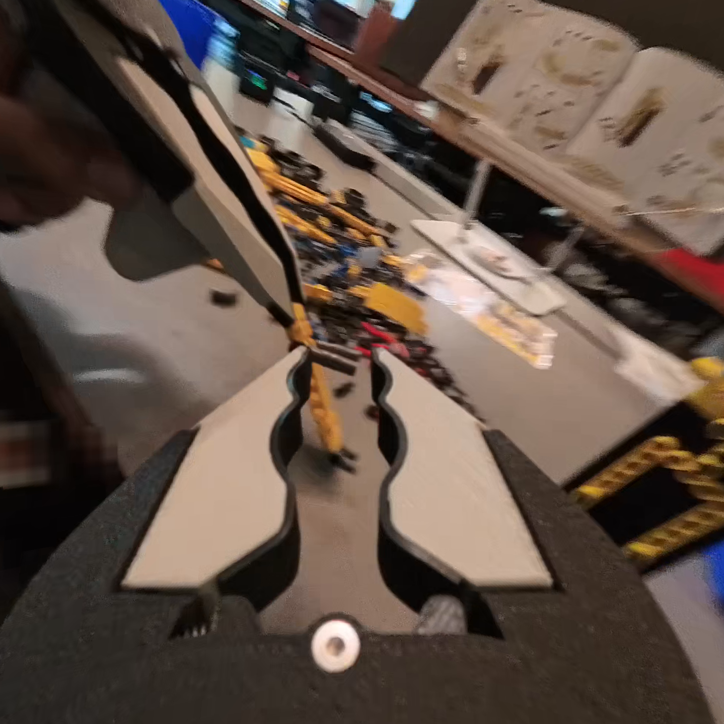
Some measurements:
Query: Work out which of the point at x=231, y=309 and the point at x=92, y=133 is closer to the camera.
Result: the point at x=92, y=133
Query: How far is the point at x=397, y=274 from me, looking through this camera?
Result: ~418 mm
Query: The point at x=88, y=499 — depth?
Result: ~145 mm
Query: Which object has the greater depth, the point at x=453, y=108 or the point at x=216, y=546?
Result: the point at x=453, y=108
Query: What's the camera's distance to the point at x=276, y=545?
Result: ~66 mm
